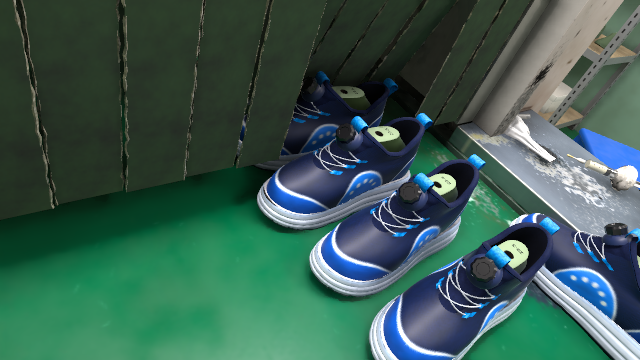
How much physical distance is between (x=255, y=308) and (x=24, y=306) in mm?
172

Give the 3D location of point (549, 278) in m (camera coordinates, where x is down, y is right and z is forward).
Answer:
(0.110, 0.257, 0.474)

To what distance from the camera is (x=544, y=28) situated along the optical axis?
1.777ft

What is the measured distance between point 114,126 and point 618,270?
1.601 feet

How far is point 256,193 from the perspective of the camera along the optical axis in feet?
1.521

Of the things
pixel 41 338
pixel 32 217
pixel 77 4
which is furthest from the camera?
pixel 32 217

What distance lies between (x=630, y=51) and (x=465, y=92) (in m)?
2.373

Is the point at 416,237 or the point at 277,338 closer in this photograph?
the point at 277,338

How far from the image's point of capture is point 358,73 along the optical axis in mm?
521

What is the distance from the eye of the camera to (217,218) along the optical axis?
423 mm

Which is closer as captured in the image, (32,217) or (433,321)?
(433,321)

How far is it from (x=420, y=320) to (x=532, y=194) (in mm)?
313

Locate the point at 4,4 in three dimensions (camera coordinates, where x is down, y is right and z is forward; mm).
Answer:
(-91, -163, 219)

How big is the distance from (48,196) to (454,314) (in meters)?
0.330

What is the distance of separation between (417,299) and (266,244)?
0.153 m

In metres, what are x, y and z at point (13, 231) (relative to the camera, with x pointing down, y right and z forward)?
(0.043, -0.255, 0.351)

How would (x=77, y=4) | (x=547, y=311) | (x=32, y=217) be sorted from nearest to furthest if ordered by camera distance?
(x=77, y=4)
(x=32, y=217)
(x=547, y=311)

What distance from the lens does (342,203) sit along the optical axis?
45.4cm

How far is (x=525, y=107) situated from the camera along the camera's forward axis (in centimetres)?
74.2

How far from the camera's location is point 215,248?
15.63 inches

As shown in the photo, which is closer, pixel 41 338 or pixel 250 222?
pixel 41 338

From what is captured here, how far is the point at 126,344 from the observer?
1.030 feet

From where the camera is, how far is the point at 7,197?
0.297m
